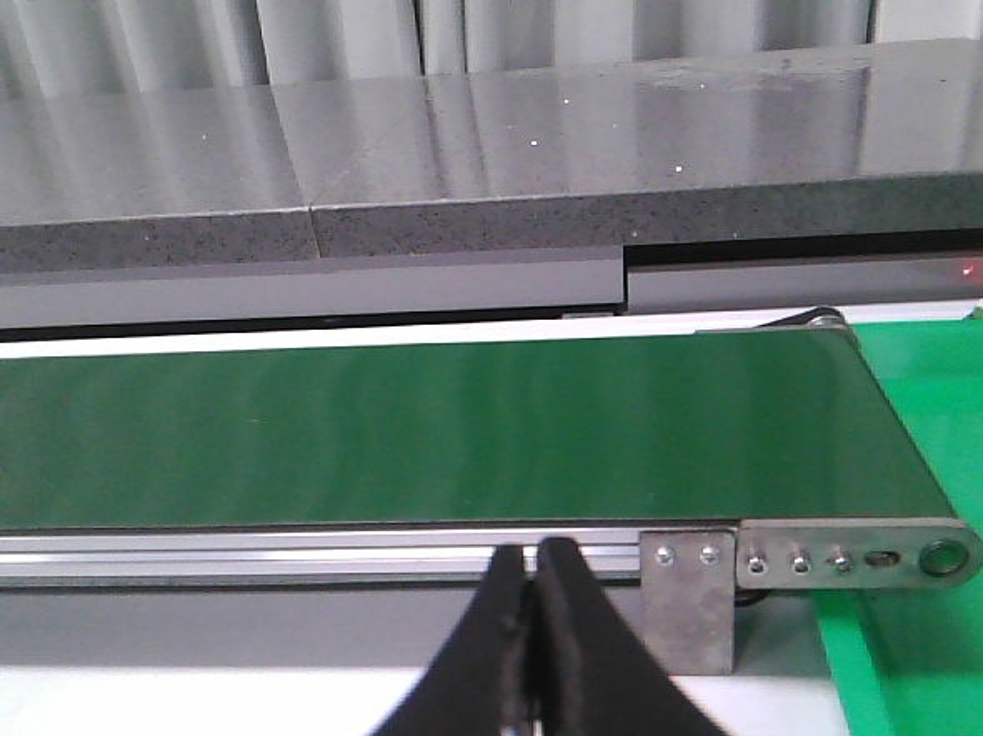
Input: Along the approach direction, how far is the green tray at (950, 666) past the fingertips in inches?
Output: 6.0 inches
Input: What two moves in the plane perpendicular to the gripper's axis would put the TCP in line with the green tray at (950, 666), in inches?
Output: 6.0 inches to the right and 5.4 inches down
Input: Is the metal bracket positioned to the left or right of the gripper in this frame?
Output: Right
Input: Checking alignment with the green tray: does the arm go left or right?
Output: Right
